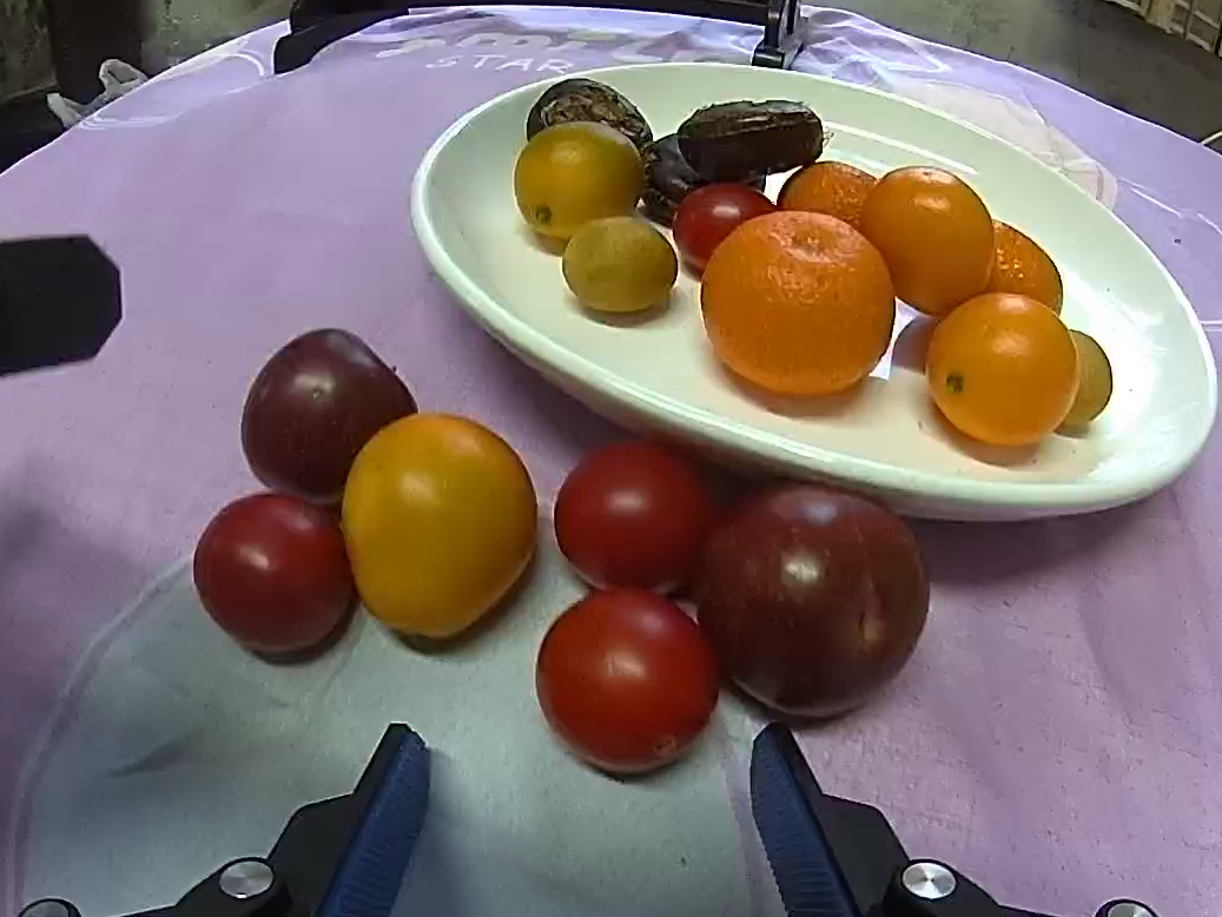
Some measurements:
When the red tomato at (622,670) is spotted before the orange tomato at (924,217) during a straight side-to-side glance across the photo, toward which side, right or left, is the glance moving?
Right.

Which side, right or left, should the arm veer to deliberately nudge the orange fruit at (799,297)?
Right.

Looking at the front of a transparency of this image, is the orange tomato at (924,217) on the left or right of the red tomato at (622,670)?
Right.

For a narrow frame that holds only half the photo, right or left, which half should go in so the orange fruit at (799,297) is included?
Right.

